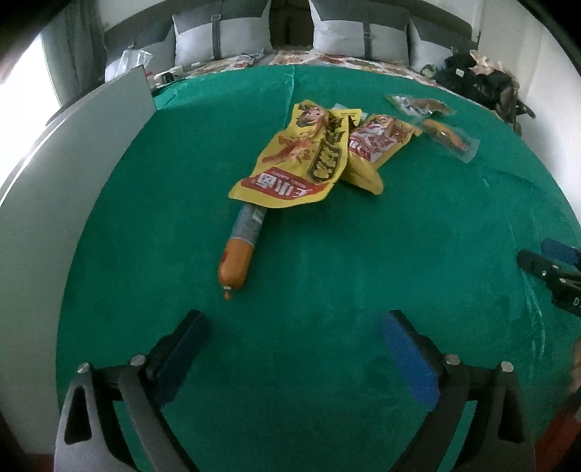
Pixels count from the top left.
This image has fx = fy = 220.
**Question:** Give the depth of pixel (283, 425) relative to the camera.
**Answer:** Pixel (283, 425) sits about 8.5 cm away.

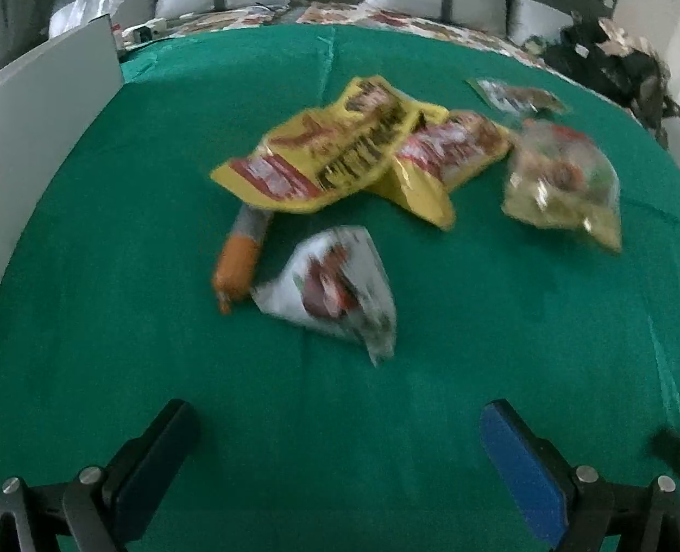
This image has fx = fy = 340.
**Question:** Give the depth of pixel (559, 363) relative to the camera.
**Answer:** Pixel (559, 363) sits about 13.0 cm away.

